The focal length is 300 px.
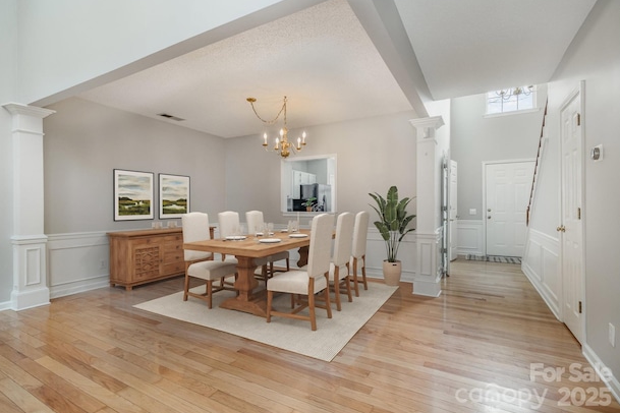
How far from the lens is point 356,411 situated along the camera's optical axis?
1.73 m

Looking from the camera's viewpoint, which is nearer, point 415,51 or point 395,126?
point 415,51

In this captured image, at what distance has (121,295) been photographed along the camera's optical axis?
4.03 m

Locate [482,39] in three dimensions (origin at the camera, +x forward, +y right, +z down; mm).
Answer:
(2582, 1480, -1441)

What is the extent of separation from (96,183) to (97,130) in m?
0.78

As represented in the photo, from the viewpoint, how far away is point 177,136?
560cm

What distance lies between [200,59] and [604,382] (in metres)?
4.20

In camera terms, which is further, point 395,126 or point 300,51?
point 395,126

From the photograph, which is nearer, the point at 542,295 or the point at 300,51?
the point at 300,51

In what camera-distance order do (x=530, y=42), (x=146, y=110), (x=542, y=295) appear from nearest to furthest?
(x=530, y=42) → (x=542, y=295) → (x=146, y=110)

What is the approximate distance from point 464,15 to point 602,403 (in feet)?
8.89

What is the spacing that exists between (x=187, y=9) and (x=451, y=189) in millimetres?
5531

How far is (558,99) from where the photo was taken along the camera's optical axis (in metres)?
3.13

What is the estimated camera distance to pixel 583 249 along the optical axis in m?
2.30

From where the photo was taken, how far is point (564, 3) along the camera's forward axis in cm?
214

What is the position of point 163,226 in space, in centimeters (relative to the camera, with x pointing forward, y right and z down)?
(517, -253, 34)

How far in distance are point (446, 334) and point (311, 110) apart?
11.7 ft

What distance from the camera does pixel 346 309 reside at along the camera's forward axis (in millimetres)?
3362

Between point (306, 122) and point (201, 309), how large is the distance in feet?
11.7

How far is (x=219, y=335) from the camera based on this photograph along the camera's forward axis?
276 centimetres

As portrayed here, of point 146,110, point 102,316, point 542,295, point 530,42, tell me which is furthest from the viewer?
point 146,110

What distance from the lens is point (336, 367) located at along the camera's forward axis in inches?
86.4

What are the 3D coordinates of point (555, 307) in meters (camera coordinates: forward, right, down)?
(3.21, 2.62, 1.08)
